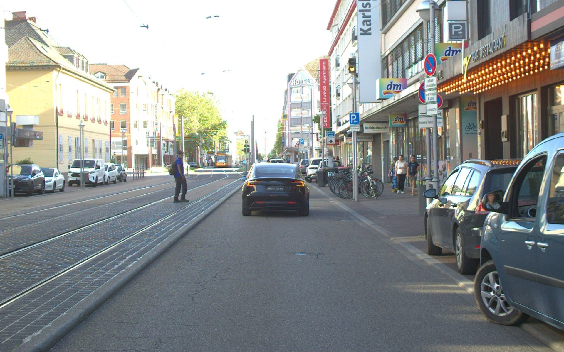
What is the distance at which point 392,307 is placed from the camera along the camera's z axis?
10476mm

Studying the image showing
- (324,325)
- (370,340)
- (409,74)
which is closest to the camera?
(370,340)

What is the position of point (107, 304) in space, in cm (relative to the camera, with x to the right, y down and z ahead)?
(-177, 135, 1031)

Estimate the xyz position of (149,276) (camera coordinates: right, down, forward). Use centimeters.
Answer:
(-169, 134, 1304)

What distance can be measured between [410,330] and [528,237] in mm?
1421

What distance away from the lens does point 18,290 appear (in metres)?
11.4

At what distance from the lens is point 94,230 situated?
21155 mm

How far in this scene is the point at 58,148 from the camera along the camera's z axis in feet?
253

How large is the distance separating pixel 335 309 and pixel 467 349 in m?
2.32

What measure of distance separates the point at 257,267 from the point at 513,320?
5774 mm

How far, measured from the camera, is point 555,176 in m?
7.63

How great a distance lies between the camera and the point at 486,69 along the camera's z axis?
75.6ft

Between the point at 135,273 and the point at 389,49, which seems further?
the point at 389,49

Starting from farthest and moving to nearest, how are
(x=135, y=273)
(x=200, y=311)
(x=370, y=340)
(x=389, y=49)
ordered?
(x=389, y=49), (x=135, y=273), (x=200, y=311), (x=370, y=340)

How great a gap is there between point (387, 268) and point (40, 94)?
217 feet

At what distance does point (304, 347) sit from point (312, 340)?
0.33 metres

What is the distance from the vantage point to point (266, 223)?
79.2 ft

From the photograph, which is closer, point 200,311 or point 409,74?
point 200,311

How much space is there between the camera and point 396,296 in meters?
11.3

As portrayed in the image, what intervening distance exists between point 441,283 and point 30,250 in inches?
296

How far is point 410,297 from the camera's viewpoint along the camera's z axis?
1135cm

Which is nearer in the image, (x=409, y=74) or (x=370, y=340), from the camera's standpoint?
(x=370, y=340)

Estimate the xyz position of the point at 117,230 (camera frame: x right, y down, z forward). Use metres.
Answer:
(-3.43, 1.21, 21.20)
